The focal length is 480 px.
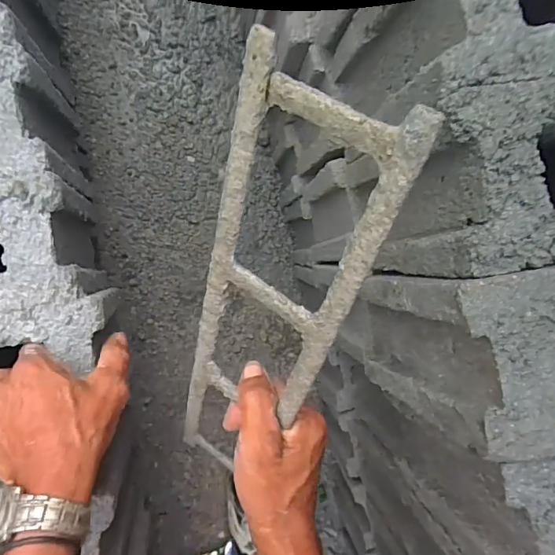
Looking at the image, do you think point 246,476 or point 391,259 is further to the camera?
point 391,259

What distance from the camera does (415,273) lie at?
1.050ft

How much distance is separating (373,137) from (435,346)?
0.562 ft

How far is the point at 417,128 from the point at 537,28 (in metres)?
0.131

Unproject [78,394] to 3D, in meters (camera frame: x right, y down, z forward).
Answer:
(-0.138, 0.081, 0.328)

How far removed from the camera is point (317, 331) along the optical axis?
263 mm

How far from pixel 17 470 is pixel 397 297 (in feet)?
0.886

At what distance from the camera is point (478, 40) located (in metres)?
0.241

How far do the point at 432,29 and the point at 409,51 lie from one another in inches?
1.16

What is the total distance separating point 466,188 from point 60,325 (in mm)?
298

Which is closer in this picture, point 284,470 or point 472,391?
point 472,391

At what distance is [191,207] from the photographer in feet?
2.638

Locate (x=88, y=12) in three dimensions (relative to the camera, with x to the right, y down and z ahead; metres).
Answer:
(-0.306, -0.428, 0.768)

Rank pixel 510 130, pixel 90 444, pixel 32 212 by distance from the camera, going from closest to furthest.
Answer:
pixel 510 130 < pixel 90 444 < pixel 32 212

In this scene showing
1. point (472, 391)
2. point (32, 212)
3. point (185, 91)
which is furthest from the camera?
point (185, 91)

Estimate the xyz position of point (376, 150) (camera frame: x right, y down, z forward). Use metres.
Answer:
(0.039, -0.050, 0.189)

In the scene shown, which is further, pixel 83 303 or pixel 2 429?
pixel 83 303

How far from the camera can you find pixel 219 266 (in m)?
0.283

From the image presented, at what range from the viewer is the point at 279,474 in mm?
317

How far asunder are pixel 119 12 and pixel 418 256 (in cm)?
72.1

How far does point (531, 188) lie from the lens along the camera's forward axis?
24.2 cm

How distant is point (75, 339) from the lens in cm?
36.4

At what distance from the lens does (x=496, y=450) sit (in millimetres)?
237
